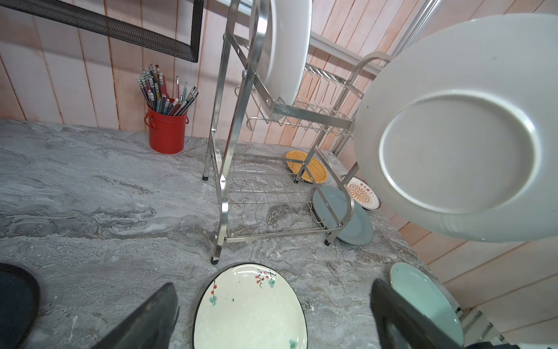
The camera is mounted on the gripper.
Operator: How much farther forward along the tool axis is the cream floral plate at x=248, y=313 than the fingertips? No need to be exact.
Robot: 6 inches
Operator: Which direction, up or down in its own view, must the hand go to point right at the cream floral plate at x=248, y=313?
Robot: down
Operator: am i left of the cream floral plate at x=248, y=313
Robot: no
